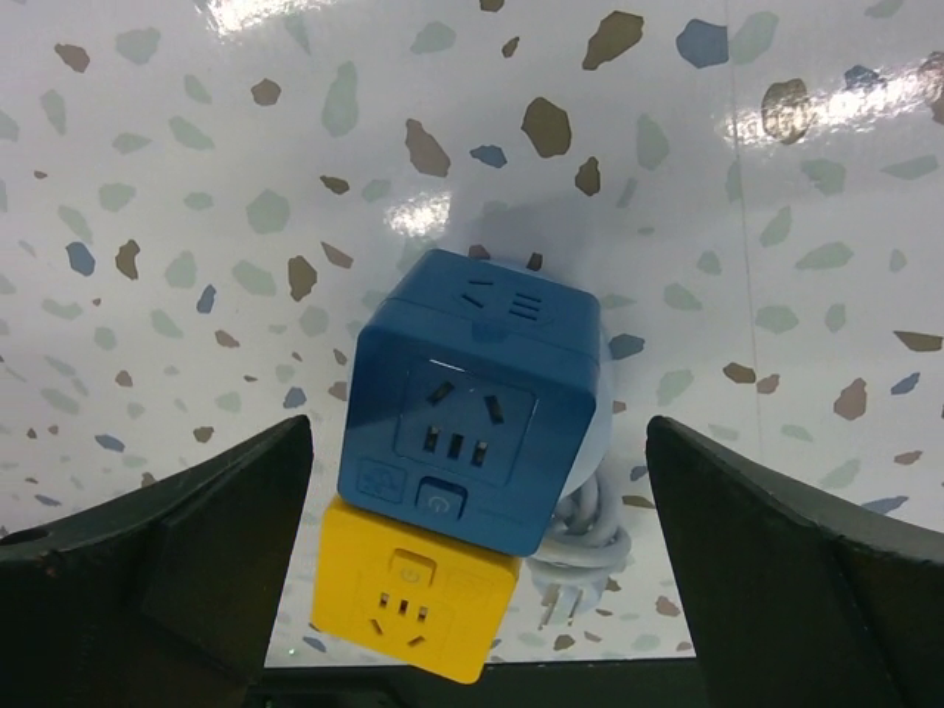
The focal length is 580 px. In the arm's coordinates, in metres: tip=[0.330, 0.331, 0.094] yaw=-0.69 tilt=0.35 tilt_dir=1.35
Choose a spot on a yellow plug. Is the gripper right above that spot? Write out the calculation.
Yellow plug: pixel (410, 593)
Where the gripper would land: (478, 432)
Error right in the image ~ -0.019 m
Error up in the image ~ -0.056 m
Image right, in the arm's axes = (cos(yaw), sin(yaw)) = (cos(-0.69), sin(-0.69)) = (0.771, -0.637)
Image up, in the arm's axes = (-sin(yaw), cos(yaw)) = (0.637, 0.771)
Move = error right * image right + error up * image up = -0.019 * (0.771, -0.637) + (-0.056) * (0.637, 0.771) = (-0.050, -0.031) m
New position = tip + move = (0.330, 0.331) + (-0.050, -0.031) = (0.280, 0.300) m
Length of the move = sqrt((-0.050)**2 + (-0.031)**2) = 0.059 m
Lined up (within 0.02 m)? 0.059 >= 0.02, so no
